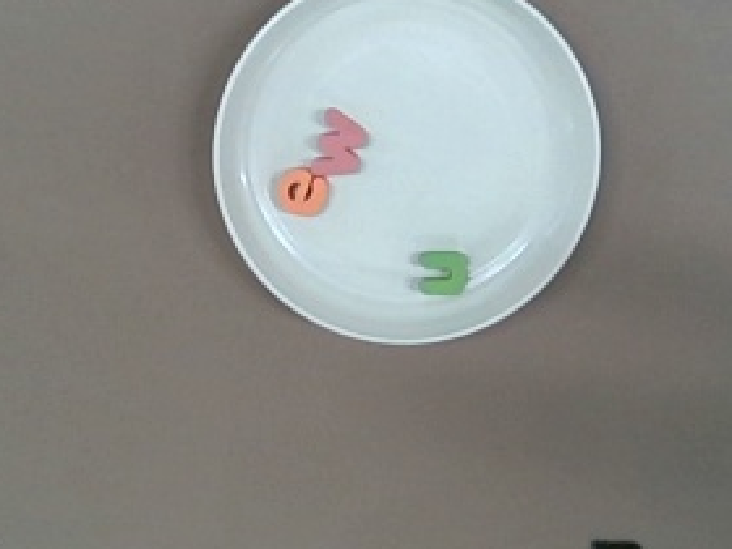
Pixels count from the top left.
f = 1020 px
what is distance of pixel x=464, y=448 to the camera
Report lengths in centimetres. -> 59
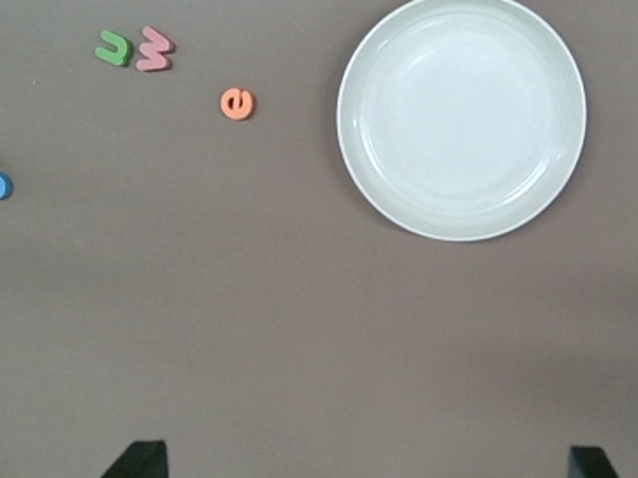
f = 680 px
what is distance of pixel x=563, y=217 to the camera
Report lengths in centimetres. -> 55
